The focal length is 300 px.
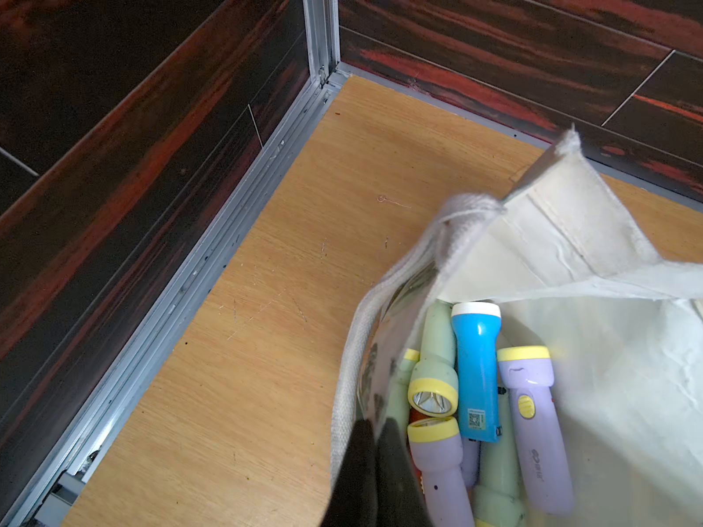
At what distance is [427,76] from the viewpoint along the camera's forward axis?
19.30 inches

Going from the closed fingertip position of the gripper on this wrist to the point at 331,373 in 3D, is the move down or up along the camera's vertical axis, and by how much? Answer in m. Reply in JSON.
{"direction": "down", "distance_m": 0.066}

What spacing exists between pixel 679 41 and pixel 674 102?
0.081m

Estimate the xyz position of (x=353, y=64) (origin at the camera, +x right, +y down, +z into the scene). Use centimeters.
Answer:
(0.5, -33.1, 52.8)

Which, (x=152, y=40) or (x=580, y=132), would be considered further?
(x=580, y=132)

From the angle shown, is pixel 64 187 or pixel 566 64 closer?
pixel 64 187

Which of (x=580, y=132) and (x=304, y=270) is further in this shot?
(x=580, y=132)

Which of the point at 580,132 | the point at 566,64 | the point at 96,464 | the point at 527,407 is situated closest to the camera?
the point at 527,407

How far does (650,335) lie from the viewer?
152 mm

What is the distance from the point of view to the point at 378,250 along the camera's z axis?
0.391 metres

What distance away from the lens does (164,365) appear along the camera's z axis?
34.3 centimetres

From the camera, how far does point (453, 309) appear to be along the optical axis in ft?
0.783

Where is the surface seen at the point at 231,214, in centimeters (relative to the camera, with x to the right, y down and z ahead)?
(-17.3, -6.6, 44.2)

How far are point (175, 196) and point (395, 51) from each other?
15.60 inches

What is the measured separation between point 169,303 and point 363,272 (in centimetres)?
25.8

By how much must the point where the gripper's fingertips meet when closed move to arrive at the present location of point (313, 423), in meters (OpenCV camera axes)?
(-0.044, 0.109, 0.223)

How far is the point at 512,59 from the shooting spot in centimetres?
41.4

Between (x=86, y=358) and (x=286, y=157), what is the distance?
0.342 metres

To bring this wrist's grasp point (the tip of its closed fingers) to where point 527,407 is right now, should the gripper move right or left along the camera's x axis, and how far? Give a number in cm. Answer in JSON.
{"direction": "right", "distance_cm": 13.2}

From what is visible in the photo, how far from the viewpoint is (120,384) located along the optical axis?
37.2 cm

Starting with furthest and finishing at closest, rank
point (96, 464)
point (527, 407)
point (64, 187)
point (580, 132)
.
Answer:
1. point (580, 132)
2. point (96, 464)
3. point (64, 187)
4. point (527, 407)

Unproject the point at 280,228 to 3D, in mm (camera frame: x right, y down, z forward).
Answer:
(-92, -43, 401)

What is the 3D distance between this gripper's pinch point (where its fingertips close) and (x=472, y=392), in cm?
16.9

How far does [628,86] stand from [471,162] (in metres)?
0.214

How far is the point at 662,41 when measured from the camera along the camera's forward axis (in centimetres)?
32.7

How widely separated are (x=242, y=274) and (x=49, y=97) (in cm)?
21.3

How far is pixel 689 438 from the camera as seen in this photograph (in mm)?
157
